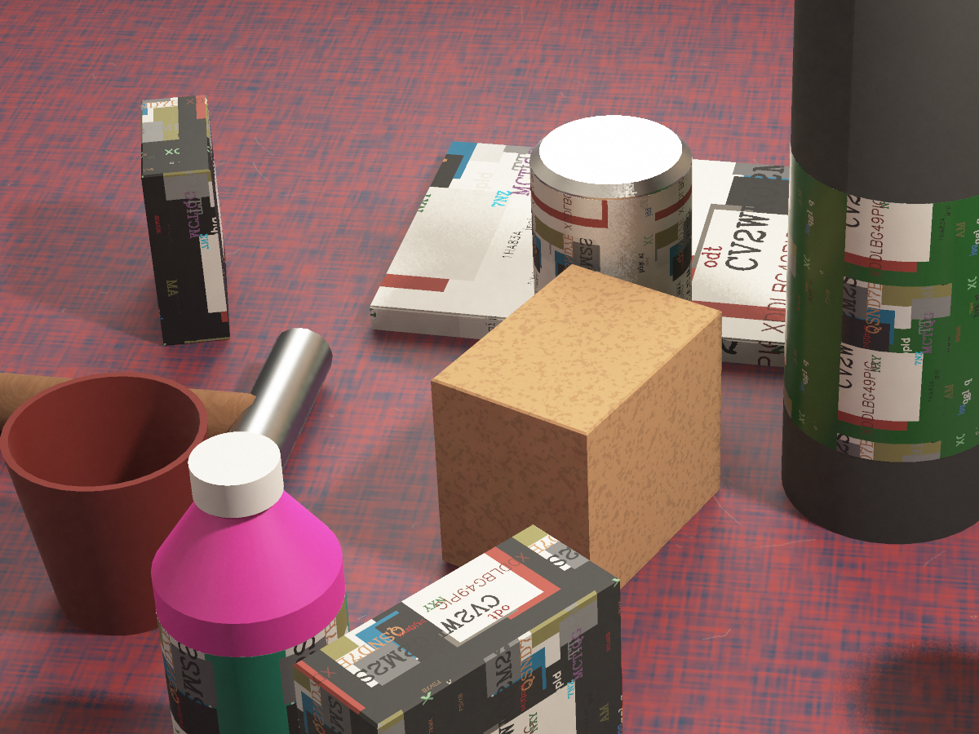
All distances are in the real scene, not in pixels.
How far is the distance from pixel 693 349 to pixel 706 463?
61mm

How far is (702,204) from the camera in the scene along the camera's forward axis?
3.945 feet

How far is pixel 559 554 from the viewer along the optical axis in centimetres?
71.8

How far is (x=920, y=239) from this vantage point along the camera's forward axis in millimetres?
921

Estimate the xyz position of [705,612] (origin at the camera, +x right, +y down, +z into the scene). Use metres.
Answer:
(0.083, 0.094, 0.968)

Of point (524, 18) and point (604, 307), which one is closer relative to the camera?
point (604, 307)

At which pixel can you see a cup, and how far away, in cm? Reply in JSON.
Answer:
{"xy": [111, 520], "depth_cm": 92.9}

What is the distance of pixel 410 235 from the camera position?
3.903 feet

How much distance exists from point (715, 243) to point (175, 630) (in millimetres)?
424

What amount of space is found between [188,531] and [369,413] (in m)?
0.268

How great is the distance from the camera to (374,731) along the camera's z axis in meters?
0.663

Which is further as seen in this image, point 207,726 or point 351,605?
point 351,605

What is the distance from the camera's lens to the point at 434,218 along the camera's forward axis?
120.2cm

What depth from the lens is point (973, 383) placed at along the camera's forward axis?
96.4cm

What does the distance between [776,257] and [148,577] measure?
1.169 ft

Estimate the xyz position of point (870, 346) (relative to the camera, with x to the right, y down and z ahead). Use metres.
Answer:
(0.143, -0.008, 0.950)

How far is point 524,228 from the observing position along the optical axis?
46.86 inches

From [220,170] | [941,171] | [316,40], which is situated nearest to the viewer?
[941,171]
